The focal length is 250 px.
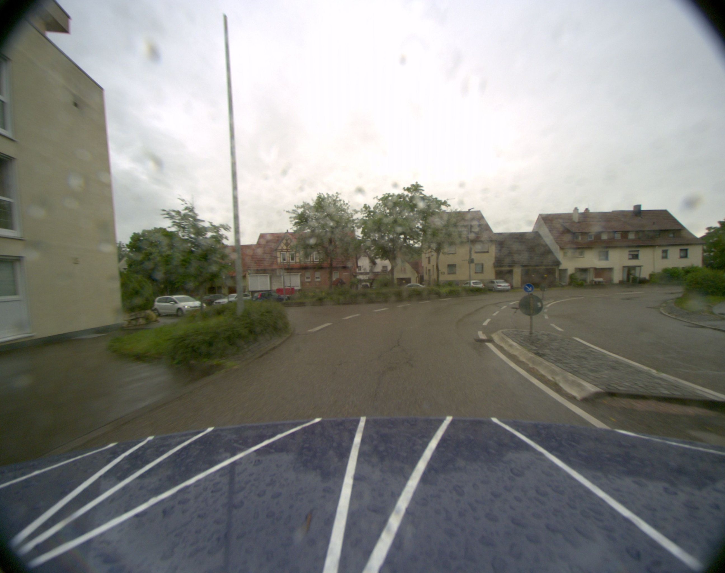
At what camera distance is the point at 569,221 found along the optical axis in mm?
37435

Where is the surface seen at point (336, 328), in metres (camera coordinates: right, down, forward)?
(-1.05, 1.45, 9.54)

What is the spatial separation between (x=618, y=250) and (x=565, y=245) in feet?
23.4

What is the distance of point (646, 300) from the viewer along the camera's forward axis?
1929 cm

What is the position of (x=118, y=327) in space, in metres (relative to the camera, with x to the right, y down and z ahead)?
(-10.35, 1.59, 10.72)

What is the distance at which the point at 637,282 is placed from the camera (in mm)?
34331

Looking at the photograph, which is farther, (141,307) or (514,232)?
(514,232)

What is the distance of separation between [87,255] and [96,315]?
2.26 meters

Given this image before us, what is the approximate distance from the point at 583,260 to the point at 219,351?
44725 millimetres

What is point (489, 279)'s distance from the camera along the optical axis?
3574 cm

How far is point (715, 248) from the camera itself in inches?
1433

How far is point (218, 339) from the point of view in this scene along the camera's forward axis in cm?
534

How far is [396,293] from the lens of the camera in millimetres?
21579

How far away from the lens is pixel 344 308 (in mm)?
17737

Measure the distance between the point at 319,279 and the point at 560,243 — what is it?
3419 cm

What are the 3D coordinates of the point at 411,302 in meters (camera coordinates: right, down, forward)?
(3.66, 1.05, 19.72)

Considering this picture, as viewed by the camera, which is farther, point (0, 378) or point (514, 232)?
point (514, 232)

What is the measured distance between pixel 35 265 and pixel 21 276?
17.8 inches

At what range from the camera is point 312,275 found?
1465 inches

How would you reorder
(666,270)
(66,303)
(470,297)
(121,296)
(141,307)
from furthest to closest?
1. (666,270)
2. (470,297)
3. (141,307)
4. (121,296)
5. (66,303)

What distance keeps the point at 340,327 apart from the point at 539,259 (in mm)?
36399

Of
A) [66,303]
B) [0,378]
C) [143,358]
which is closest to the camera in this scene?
[143,358]

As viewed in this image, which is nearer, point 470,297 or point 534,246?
point 470,297
